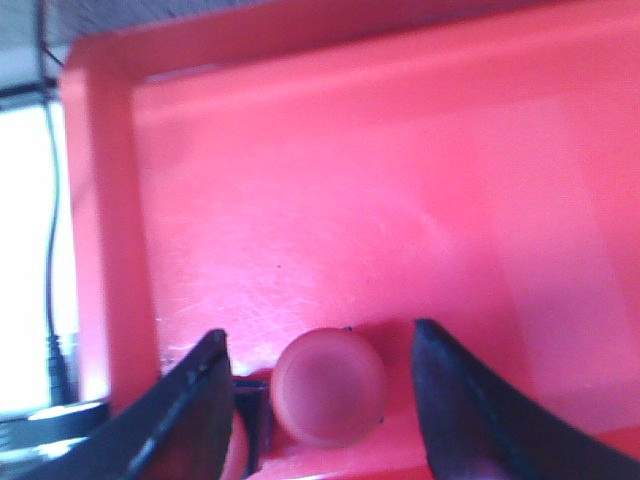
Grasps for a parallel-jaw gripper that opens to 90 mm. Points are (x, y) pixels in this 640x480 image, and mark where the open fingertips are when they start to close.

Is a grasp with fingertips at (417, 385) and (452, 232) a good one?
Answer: No

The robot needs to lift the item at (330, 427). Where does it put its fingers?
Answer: [[263, 340], [404, 424]]

